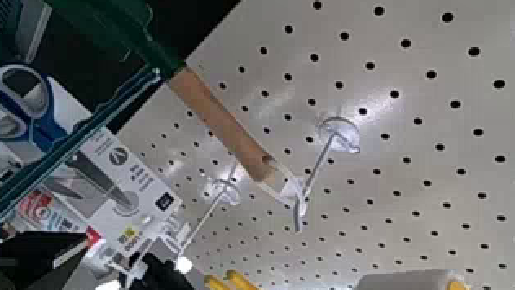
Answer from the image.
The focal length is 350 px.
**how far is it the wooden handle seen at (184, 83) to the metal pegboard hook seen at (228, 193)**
8.8 inches

